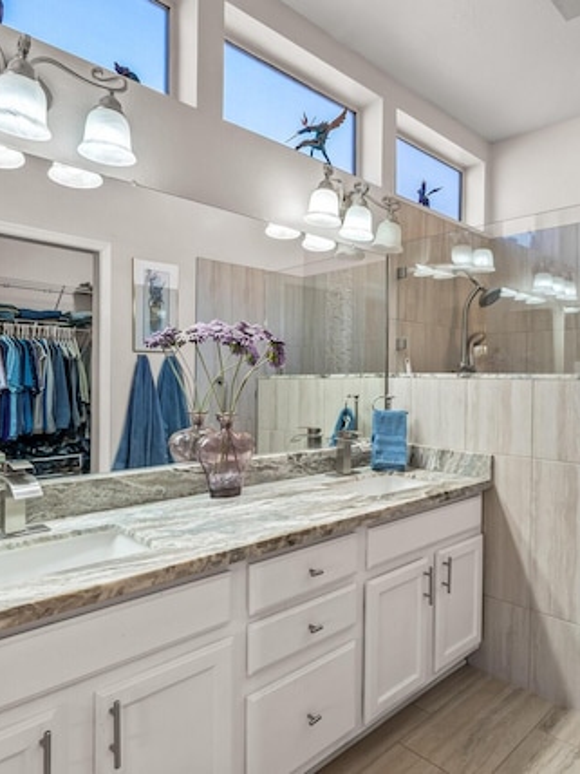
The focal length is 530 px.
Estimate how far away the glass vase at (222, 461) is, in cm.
187.7
